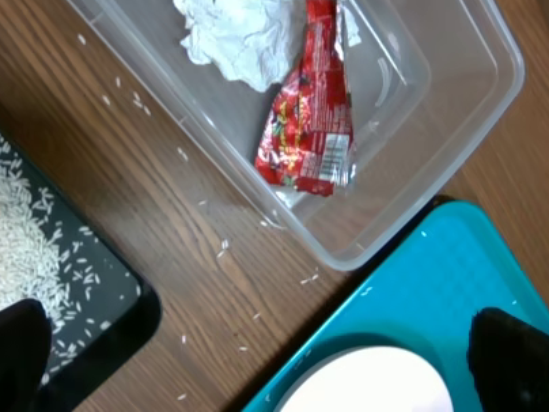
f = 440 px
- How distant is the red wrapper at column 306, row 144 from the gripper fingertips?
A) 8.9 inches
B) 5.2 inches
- A
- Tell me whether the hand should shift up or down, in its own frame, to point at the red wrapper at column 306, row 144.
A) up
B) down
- B
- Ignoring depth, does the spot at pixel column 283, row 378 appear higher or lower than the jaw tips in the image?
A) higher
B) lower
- B
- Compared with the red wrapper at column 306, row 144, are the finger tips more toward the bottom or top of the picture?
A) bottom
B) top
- A
